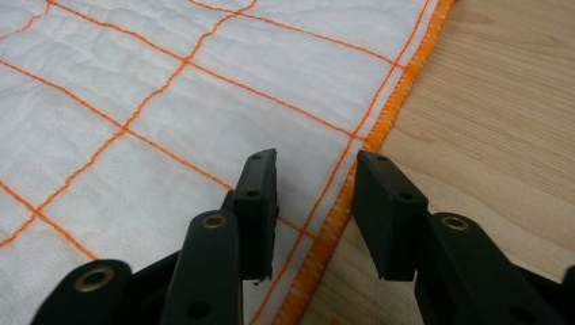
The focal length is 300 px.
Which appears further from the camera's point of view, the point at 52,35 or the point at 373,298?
the point at 52,35

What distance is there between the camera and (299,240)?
0.345 ft

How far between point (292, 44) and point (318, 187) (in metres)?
0.082

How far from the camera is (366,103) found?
13.4 cm

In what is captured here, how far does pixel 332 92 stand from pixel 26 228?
134mm

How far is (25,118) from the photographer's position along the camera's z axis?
0.133m

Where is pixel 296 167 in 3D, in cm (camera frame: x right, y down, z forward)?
(0.4, 0.2, 11.9)

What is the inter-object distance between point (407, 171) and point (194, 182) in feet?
0.279

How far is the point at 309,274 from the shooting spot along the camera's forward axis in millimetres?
100

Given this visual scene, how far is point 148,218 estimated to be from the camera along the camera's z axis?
0.110 meters

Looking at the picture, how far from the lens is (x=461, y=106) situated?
5.24 inches

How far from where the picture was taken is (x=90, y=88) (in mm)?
141

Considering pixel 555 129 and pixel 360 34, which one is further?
pixel 360 34

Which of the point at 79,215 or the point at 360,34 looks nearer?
the point at 79,215

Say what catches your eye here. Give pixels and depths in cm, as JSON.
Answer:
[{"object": "orange hem", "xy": [403, 83], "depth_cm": 13.9}]

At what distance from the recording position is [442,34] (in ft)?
0.513

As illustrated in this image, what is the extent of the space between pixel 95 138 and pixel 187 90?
0.045m

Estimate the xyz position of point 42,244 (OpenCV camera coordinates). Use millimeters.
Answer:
(-88, 30, 106)
